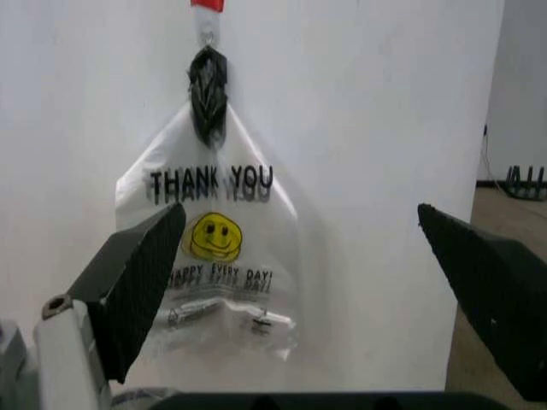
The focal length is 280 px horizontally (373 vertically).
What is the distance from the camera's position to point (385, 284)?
56.8 centimetres

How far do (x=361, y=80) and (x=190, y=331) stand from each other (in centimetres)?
48.7

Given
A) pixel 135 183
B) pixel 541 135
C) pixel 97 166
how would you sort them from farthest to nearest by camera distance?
1. pixel 541 135
2. pixel 97 166
3. pixel 135 183

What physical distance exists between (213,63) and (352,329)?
0.483 metres

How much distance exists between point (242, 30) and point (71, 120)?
351 mm

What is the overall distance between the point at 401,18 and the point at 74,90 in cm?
60.0

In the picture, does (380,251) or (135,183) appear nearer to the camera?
(135,183)

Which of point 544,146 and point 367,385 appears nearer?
point 367,385

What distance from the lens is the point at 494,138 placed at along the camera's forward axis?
7.870ft

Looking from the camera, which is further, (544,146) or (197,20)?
(544,146)

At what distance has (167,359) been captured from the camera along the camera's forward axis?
24.50 inches

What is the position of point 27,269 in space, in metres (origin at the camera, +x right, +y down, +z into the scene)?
(-0.523, 0.102, 0.590)

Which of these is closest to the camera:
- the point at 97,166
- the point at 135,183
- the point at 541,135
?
the point at 135,183

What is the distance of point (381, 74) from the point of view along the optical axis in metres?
0.492

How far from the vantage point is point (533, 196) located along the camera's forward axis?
2416 millimetres

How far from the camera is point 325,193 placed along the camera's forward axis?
0.535 meters

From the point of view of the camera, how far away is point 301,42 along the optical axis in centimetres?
48.5

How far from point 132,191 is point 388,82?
0.471 meters

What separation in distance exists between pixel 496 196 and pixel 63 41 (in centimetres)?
313.9

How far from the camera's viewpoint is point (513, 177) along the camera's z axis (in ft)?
7.982

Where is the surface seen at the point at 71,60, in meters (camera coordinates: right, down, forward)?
(-0.366, -0.201, 0.503)

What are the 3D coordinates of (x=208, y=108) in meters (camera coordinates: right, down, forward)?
(-0.108, -0.127, 0.477)

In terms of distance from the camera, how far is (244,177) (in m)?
0.494
